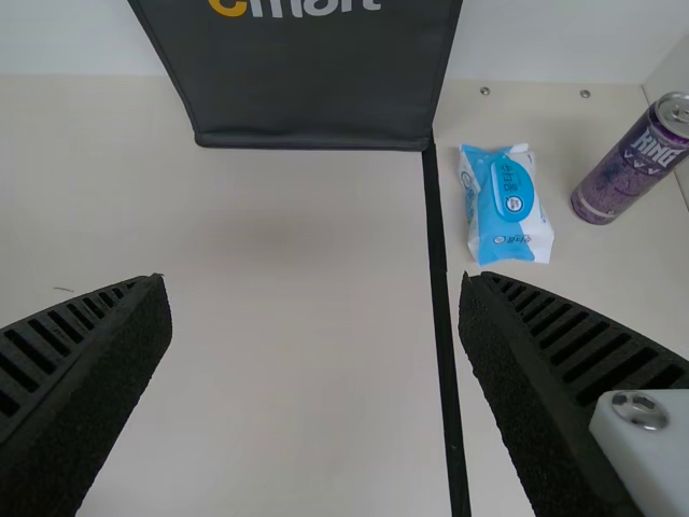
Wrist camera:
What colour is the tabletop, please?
The tabletop is off-white.
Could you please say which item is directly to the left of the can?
The pack of wipes
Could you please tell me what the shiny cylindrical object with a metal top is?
A drink can
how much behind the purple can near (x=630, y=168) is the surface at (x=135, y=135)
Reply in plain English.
Just about 130 millimeters.
